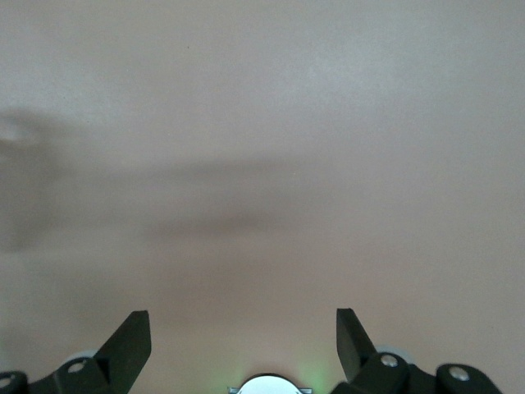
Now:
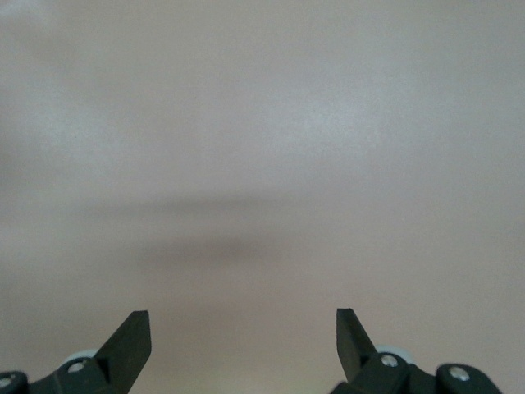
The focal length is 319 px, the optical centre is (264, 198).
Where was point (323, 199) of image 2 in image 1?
[331, 155]
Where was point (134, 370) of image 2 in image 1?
on the gripper
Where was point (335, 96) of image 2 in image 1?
[343, 38]
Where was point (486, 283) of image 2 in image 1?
[507, 240]
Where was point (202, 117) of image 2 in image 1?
[196, 69]
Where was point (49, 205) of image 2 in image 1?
[45, 171]
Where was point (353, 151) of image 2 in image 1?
[364, 100]
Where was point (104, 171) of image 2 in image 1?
[98, 134]
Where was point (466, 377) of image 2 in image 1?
on the gripper
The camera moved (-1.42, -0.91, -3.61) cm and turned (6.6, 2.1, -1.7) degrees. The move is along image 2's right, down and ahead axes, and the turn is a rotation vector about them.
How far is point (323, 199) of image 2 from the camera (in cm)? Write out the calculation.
In image 1: (331, 155)
Lens distortion: small
Without the rotation = (331, 155) rotated by (-6.6, -2.1, 1.7) degrees = (319, 194)
Shift in y = 194 - 199 = -5 px, too small to triangulate
Estimated depth ≈ 61.2 cm
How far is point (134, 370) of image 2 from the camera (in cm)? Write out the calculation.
In image 1: it moves with the camera, so can't triangulate
Estimated depth ≈ 13.1 cm
